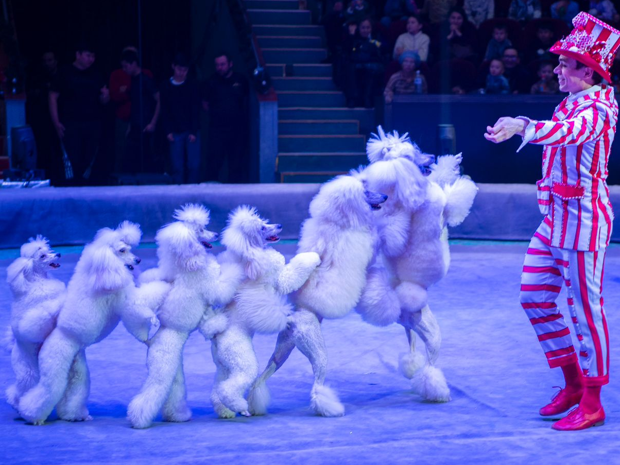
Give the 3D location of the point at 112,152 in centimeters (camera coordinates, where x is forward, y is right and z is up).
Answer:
(1444, -279, 113)

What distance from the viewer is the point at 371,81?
14.3m

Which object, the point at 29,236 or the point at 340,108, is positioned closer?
the point at 29,236

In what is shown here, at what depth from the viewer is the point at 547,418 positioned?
4.69m

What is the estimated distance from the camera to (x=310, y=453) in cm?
418

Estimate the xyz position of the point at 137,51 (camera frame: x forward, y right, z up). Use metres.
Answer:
(14.32, -2.42, 2.54)

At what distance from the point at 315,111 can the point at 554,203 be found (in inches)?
413

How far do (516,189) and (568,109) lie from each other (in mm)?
6280

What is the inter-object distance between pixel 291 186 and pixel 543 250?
20.7 ft

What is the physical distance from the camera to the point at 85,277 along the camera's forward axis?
15.0ft

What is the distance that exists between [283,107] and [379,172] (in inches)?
395

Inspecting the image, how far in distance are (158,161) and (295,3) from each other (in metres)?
3.37

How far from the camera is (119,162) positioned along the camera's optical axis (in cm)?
1639

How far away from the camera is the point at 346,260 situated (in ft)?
15.8

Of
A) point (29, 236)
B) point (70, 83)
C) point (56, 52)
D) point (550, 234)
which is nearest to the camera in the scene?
point (550, 234)

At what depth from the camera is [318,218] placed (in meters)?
4.90

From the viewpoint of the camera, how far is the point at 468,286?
832cm

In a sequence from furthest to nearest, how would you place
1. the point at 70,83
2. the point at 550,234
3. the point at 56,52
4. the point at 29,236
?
the point at 56,52, the point at 70,83, the point at 29,236, the point at 550,234

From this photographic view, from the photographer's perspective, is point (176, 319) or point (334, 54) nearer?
point (176, 319)

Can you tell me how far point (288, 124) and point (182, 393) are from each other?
10069 mm

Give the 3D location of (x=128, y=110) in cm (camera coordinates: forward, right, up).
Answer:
(1361, -241, 162)

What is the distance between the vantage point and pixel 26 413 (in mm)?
4663

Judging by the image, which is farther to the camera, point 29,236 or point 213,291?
point 29,236
